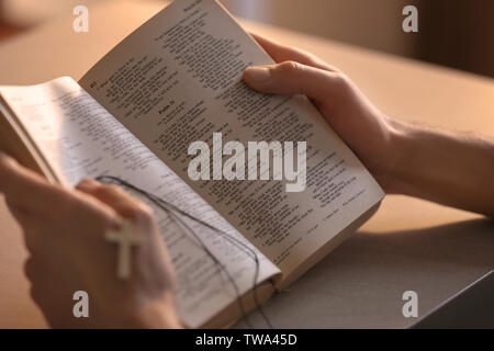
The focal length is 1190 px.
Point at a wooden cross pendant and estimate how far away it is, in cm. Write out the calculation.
Position in the image: (123, 247)
Endpoints: (123, 222), (124, 279)
Apparent size = √((124 − 123)² + (279 − 222)²) = 57 px
Real size ≈ 4.0 cm
Depth = focal length × real size ÷ apparent size = 1190 × 4.0 ÷ 57 = 83.5 cm
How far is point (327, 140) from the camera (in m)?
1.024
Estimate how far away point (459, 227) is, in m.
1.102
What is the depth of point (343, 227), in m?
0.984
